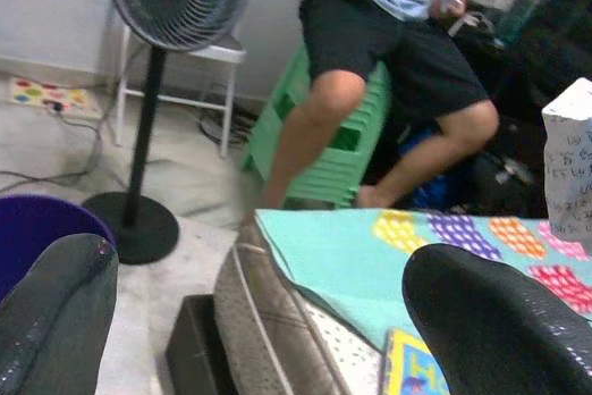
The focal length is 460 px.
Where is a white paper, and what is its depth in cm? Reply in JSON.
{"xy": [569, 112], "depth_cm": 22.1}
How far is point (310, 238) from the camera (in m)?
0.78
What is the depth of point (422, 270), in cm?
9.7
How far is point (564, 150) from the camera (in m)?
0.23
